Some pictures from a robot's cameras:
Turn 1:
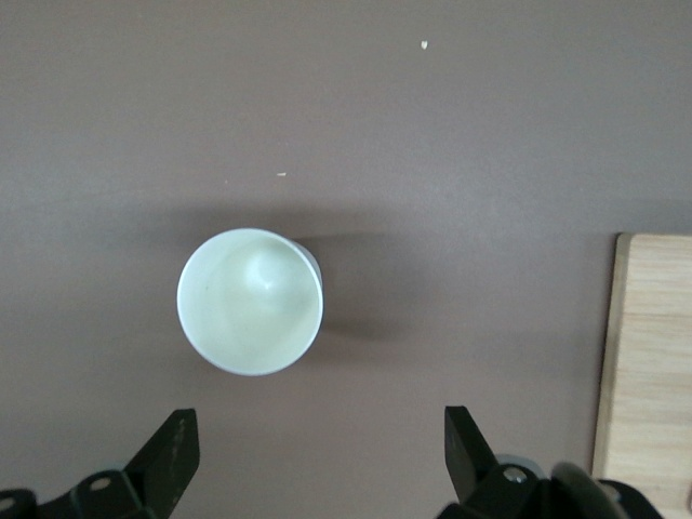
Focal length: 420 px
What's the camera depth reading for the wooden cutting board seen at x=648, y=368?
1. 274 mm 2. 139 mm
1
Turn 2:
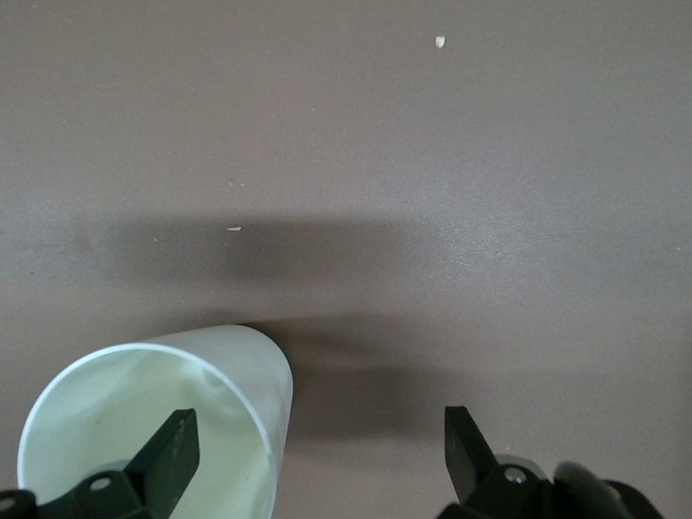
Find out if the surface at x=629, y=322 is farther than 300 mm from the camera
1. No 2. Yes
1
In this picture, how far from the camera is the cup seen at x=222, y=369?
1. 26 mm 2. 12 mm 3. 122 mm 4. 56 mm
3
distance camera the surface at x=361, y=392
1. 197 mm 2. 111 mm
1
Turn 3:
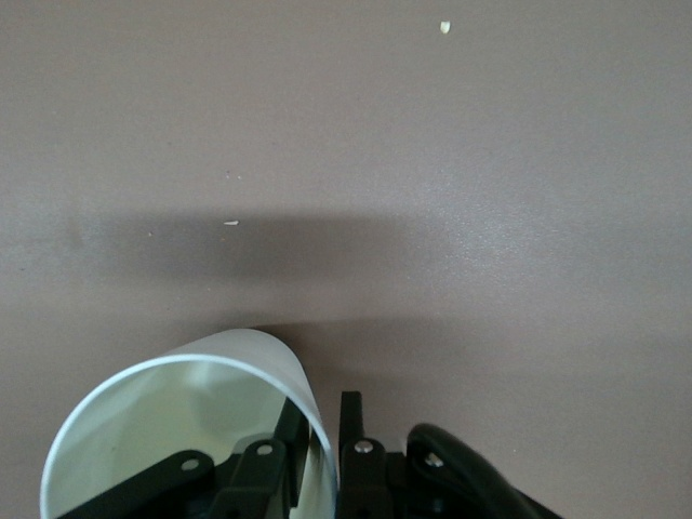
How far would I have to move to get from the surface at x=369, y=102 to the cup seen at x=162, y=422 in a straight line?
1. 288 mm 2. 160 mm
2
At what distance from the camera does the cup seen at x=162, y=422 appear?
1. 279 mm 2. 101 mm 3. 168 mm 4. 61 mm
3
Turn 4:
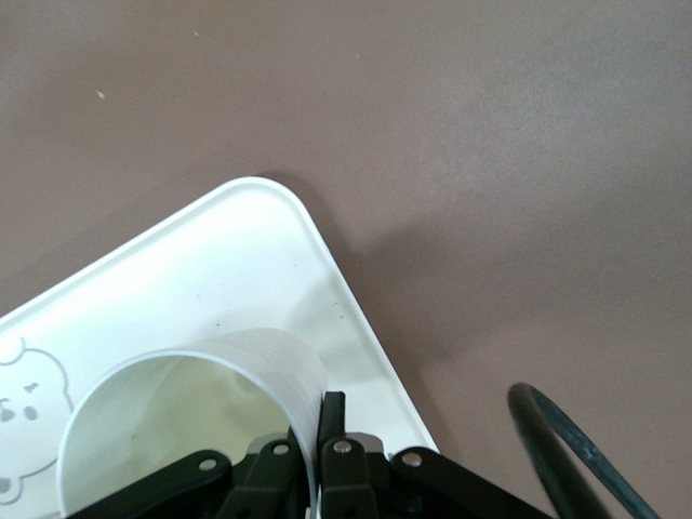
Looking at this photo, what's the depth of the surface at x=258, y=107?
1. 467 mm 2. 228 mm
2
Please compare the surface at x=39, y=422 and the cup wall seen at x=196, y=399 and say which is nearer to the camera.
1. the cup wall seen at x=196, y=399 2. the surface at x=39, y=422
1
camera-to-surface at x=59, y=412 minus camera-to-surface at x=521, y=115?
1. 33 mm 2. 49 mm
2
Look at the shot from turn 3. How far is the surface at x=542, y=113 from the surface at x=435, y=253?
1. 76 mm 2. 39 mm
1
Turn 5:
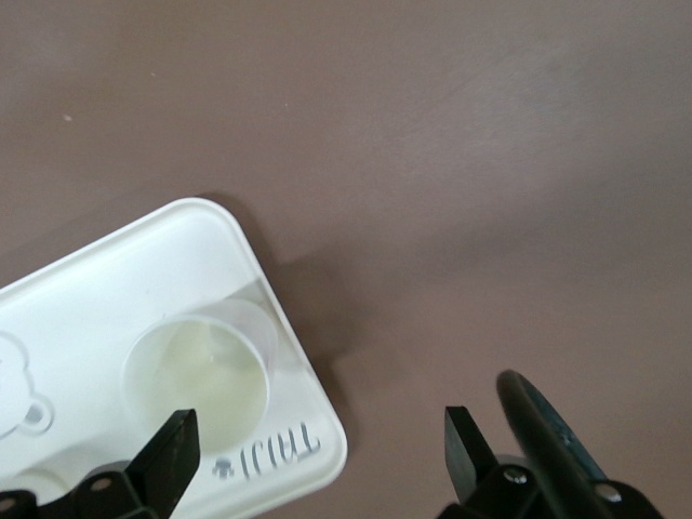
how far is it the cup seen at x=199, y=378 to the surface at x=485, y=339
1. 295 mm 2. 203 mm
2
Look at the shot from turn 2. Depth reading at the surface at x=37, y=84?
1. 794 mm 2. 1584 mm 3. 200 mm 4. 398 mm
3
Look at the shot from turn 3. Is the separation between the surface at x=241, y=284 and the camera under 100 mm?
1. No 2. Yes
1
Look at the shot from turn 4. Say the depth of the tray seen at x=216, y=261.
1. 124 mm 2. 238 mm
2
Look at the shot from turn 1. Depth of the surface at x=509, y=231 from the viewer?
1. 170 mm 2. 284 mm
2
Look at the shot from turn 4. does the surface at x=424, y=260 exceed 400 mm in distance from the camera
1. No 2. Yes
1
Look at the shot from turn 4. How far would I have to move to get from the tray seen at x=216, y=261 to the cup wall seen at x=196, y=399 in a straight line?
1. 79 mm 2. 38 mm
1
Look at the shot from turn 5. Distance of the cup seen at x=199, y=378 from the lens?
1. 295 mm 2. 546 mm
1
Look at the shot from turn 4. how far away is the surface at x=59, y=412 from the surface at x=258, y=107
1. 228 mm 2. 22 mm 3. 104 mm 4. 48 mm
1
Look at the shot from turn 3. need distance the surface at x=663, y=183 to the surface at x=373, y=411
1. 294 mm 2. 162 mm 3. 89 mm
2
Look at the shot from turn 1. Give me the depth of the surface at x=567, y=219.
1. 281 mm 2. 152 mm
1
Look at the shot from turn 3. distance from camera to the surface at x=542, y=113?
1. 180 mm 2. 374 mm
1
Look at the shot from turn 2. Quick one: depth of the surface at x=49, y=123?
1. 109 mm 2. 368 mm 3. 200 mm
3
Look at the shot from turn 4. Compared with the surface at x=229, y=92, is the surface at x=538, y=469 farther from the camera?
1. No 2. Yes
1
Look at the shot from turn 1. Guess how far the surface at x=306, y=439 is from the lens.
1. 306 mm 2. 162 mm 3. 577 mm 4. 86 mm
1
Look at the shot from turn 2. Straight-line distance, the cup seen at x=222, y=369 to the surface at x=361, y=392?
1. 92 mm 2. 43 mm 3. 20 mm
1
